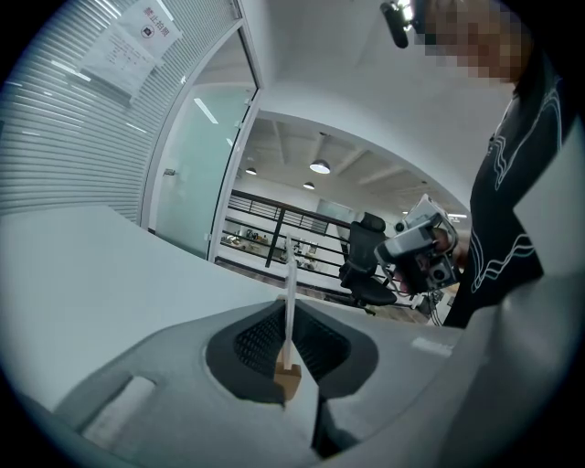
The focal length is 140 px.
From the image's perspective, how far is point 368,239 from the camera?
56.82 inches

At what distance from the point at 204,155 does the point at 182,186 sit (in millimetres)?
476

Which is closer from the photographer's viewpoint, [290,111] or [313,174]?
[290,111]

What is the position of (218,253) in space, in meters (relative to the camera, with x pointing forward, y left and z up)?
(1.758, 1.000, -0.300)

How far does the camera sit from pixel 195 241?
1.55 metres

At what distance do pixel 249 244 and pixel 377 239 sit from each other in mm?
1738

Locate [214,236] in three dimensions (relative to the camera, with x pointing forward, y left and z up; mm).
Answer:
(1571, 939, -55)

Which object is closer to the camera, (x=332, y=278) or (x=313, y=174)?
(x=332, y=278)

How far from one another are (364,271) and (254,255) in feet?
4.85

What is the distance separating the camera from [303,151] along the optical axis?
4717 millimetres

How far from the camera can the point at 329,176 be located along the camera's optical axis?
567.5cm

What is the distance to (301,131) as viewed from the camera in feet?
11.97

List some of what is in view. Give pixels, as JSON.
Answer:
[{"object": "wooden holder", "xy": [285, 381]}, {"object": "upright card", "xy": [289, 283]}]

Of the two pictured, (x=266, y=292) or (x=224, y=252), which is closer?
(x=266, y=292)

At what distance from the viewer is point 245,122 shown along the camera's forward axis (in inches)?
52.41

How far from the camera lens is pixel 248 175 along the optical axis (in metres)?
5.71

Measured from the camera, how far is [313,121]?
150.7 centimetres

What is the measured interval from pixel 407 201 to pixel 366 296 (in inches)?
245.41
